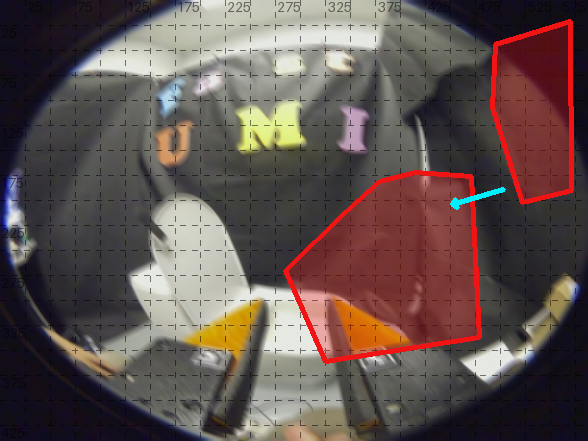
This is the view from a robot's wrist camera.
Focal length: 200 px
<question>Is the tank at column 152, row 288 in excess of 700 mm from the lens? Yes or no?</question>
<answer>no</answer>
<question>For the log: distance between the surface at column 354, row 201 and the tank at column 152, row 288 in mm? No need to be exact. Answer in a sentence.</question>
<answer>The 3D distance between the surface at column 354, row 201 and the tank at column 152, row 288 comes to 1078 mm.</answer>
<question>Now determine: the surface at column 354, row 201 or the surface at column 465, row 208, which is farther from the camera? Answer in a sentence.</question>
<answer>Comparing the surface at column 354, row 201 with the surface at column 465, row 208, the object at greater depth is the surface at column 354, row 201.</answer>
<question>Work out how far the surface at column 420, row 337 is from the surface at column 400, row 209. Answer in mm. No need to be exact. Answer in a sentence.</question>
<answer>Going straight from the surface at column 420, row 337 to the surface at column 400, row 209 covers 850 mm.</answer>
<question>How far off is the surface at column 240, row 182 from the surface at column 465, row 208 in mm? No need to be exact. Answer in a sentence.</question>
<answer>The distance from the surface at column 465, row 208 to the surface at column 240, row 182 is 1190 mm.</answer>
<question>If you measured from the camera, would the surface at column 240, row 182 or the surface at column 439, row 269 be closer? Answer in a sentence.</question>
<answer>Depth-wise, of the surface at column 240, row 182 and the surface at column 439, row 269, the nearer is the surface at column 439, row 269.</answer>
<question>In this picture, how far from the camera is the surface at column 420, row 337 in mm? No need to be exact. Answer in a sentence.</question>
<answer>Looking through the camera, the surface at column 420, row 337 is about 713 mm away.</answer>
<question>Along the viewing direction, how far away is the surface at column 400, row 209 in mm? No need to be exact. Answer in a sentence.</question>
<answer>In camera coordinates, the surface at column 400, row 209 has a depth of 977 mm.</answer>
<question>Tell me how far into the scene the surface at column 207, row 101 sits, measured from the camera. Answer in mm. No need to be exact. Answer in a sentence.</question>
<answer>The camera is separated from the surface at column 207, row 101 by 1020 mm.</answer>
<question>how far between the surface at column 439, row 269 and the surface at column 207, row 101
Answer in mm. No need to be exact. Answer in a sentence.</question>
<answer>The segment joining the surface at column 439, row 269 and the surface at column 207, row 101 has a length of 1804 mm.</answer>
